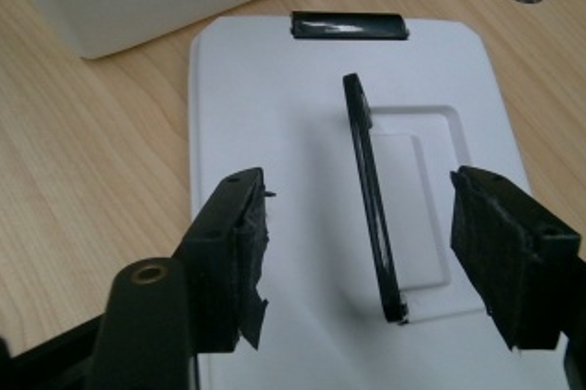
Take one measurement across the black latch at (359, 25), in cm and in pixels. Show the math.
Real span: about 6.5 cm
Edge pixels: (292, 25), (404, 25)
Apparent span = 404 - 292 = 112 px
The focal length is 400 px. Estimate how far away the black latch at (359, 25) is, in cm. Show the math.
Depth = focal length * real span / apparent span = 400 * 6.5 / 112 = 23.2 cm
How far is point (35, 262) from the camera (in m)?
0.182
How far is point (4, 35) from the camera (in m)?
0.215
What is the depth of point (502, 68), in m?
0.275
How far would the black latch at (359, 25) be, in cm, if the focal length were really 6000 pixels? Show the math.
Depth = focal length * real span / apparent span = 6000 * 6.5 / 112 = 348.2 cm
